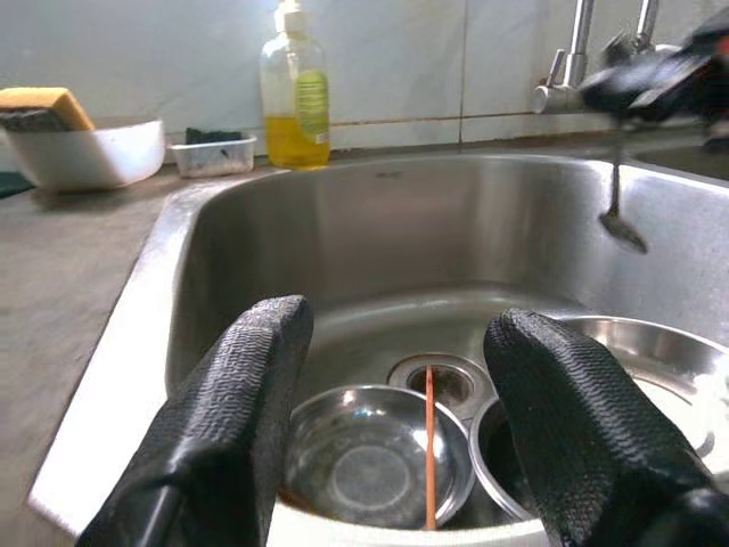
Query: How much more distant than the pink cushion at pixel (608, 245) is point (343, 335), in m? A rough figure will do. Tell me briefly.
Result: I don't see any pink cushion in this image.
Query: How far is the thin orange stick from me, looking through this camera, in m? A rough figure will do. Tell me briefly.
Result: It's about 0.39 metres away.
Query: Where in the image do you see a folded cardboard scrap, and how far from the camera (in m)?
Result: I don't see any folded cardboard scrap in this image.
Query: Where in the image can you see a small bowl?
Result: (371, 455)
